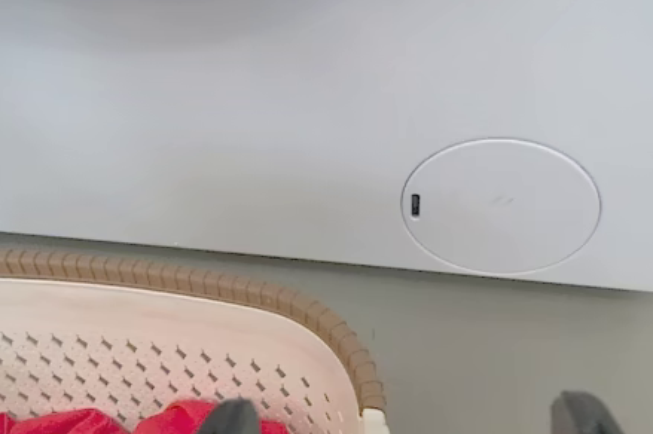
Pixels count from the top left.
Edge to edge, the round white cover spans 10.7 cm.
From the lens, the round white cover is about 39.6 cm away.
